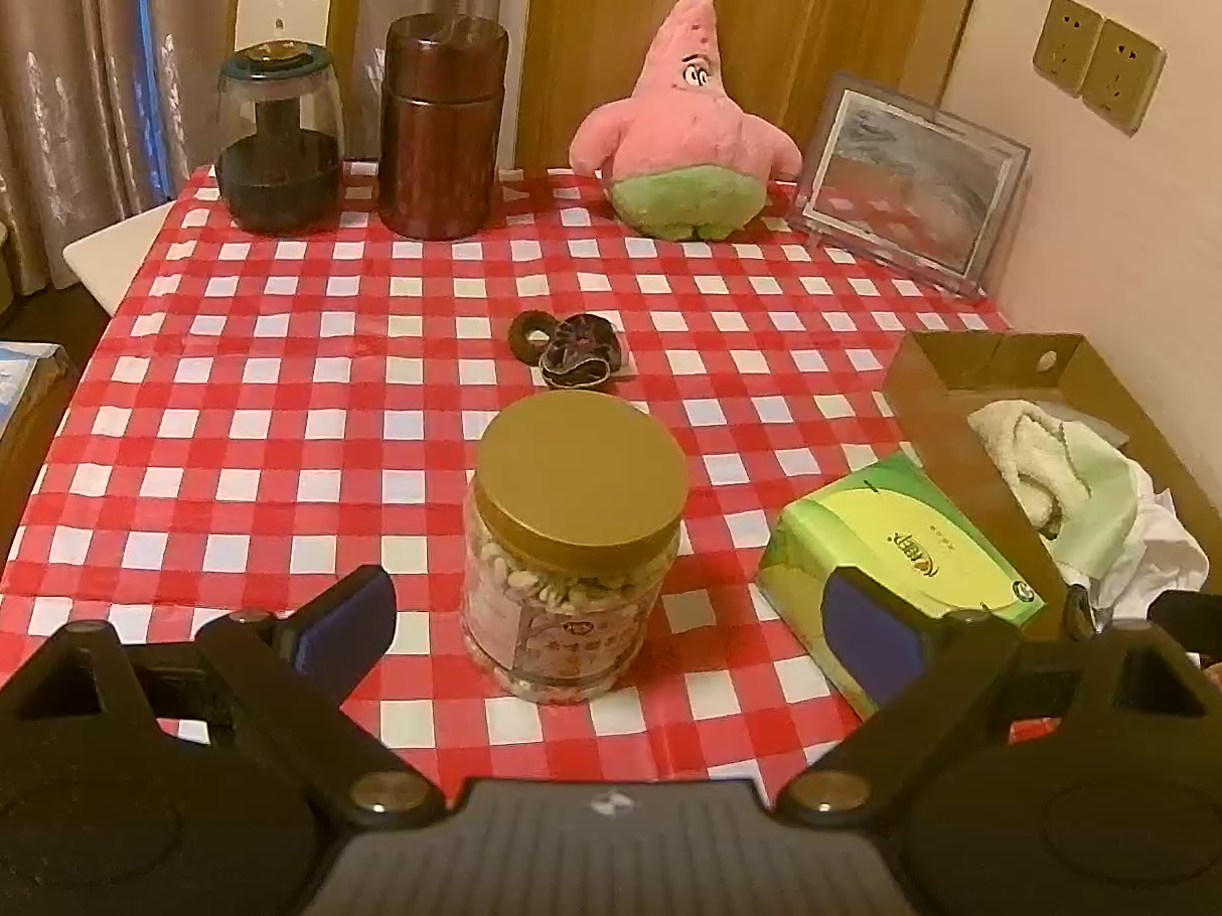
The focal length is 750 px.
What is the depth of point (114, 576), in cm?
36.4
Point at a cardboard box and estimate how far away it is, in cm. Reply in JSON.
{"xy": [984, 362], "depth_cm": 58.3}
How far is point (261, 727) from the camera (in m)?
0.069
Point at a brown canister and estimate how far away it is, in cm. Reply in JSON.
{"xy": [442, 62], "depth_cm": 56.8}
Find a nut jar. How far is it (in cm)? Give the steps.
Pixel: (577, 494)
Edges: (464, 521), (666, 571)
Size in the image = √((666 − 464)² + (571 − 521)²) = 208 px
True size ≈ 9.1 cm
Distance from the camera = focal length × true size ÷ size in the image = 750 × 9.1 ÷ 208 = 32.8 cm
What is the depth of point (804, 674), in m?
0.391
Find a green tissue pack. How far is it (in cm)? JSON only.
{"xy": [884, 521], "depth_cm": 37.3}
